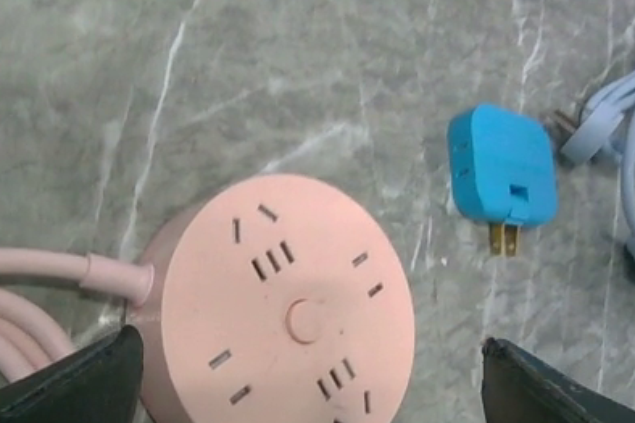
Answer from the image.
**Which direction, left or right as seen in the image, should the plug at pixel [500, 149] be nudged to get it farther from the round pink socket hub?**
right

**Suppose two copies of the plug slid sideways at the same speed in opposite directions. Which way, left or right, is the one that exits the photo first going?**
right

